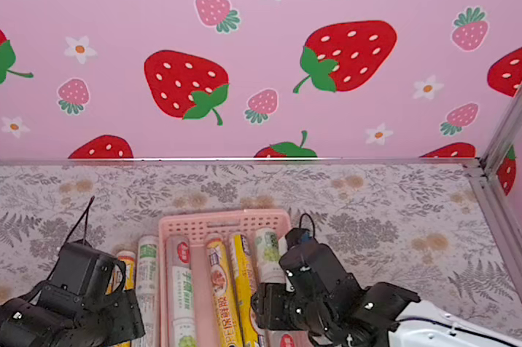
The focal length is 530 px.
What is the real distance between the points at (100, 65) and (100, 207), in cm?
30.1
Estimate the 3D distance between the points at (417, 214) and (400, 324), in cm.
63.1
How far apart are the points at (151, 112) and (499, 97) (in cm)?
75.0
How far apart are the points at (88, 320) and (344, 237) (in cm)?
64.4
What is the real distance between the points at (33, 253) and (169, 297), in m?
0.310
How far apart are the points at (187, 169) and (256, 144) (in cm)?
17.1
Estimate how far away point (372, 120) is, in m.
1.186
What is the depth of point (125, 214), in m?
1.142
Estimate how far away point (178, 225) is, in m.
1.035
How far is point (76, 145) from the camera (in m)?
1.221
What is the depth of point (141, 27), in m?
1.018
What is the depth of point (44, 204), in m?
1.165
